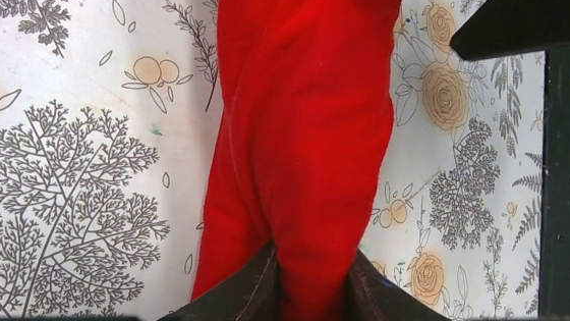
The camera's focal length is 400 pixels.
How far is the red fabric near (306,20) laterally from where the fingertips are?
0.1 cm left
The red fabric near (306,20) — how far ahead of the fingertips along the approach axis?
2.1 cm
